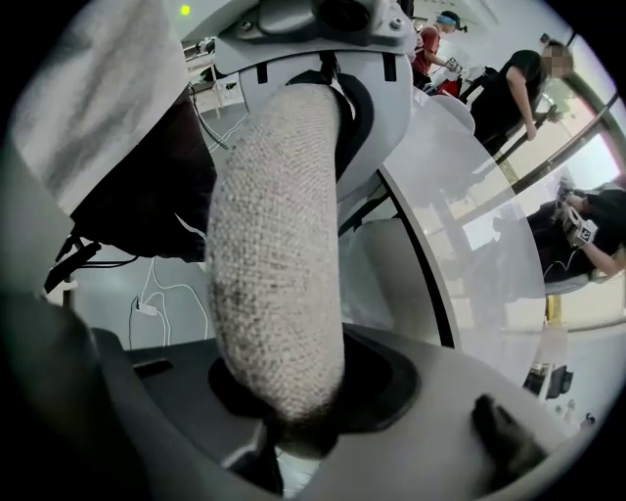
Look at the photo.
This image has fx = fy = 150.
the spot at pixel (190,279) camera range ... 744 mm
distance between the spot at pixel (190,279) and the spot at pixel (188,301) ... 139 mm
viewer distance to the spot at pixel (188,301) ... 702 mm
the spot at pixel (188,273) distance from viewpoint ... 751 mm
